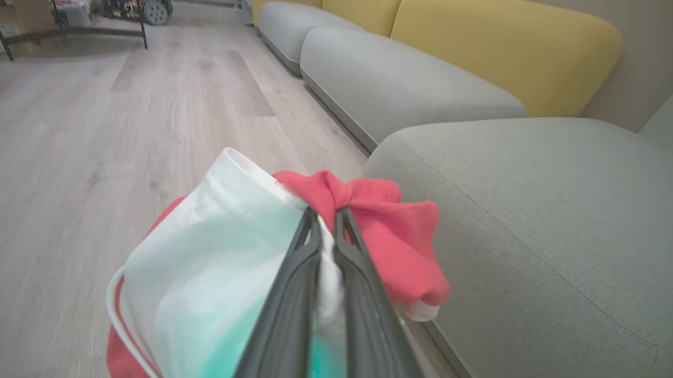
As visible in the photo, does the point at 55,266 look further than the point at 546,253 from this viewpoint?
Yes

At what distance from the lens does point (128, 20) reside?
2250 mm

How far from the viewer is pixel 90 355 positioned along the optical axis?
16.55 inches

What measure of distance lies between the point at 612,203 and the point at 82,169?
4.280ft

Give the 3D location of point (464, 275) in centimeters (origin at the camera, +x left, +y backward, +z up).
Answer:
(-20.2, -39.8, -15.1)

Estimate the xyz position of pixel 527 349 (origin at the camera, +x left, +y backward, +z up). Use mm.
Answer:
(-255, -326, -226)

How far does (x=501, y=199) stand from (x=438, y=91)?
551mm

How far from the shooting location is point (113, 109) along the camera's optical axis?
3.461 ft

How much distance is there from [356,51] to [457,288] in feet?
3.395

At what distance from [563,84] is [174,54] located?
7.062 feet

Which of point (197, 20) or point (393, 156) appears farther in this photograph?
point (197, 20)

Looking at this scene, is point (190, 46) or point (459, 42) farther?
point (190, 46)

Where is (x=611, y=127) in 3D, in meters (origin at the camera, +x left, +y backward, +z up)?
(-1.005, -0.883, 0.191)

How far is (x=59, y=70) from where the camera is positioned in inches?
49.50

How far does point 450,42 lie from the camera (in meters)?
1.295

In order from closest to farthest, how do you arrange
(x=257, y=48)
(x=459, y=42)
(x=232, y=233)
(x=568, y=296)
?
(x=232, y=233) < (x=568, y=296) < (x=459, y=42) < (x=257, y=48)

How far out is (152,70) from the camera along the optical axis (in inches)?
56.95

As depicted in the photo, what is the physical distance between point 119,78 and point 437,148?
5.271 ft

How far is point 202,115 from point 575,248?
127.9 cm

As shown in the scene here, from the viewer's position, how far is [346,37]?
131.2 centimetres

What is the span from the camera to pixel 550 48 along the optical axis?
926mm

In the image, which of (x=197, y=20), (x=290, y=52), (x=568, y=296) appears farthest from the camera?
(x=197, y=20)

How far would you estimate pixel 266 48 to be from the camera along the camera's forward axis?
2241 mm
